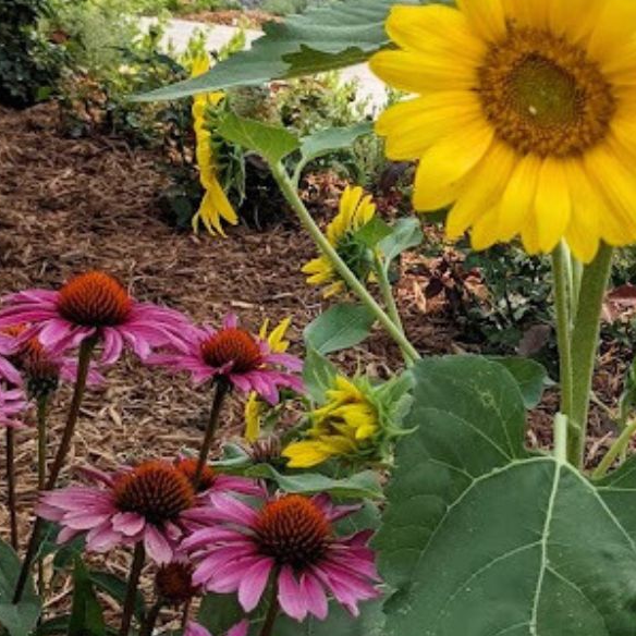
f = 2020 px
The image puts the point at <223, 352> at a depth of 126 cm.
From the viewpoint of this photo, the large green leaf at pixel <304, 43> is 97 cm away.
In this image, the depth of the thick green stem at pixel <585, 349> is roughly 115 cm.
